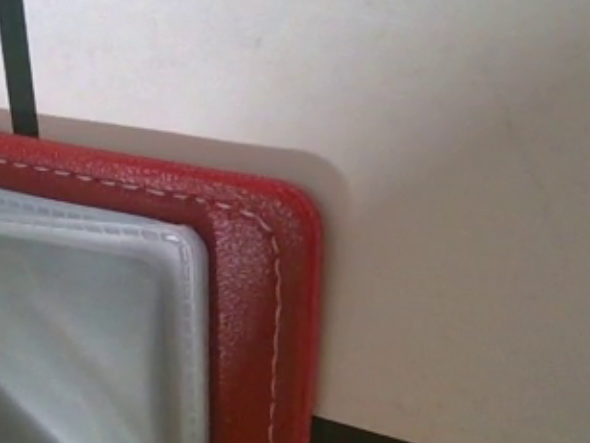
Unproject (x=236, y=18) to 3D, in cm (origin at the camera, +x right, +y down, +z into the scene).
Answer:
(-0.6, -1.9, 7.2)

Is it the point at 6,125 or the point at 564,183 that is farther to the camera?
the point at 6,125

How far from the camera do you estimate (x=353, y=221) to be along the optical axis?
74mm

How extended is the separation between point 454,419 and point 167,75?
0.04m

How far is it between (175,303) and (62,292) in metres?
0.01

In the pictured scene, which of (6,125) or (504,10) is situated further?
(6,125)

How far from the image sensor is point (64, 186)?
82mm

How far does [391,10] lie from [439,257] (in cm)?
2.3

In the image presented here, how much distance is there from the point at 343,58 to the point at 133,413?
4.6cm

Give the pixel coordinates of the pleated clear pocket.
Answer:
(10,357)

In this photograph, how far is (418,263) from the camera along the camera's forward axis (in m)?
0.07

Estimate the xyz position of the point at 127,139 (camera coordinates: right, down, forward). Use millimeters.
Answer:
(-18, -9, 81)

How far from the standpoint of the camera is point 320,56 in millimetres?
70

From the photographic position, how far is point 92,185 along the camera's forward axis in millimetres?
81

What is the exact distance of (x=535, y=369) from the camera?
0.07m

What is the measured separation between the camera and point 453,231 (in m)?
0.07

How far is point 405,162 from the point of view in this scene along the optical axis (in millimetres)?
71
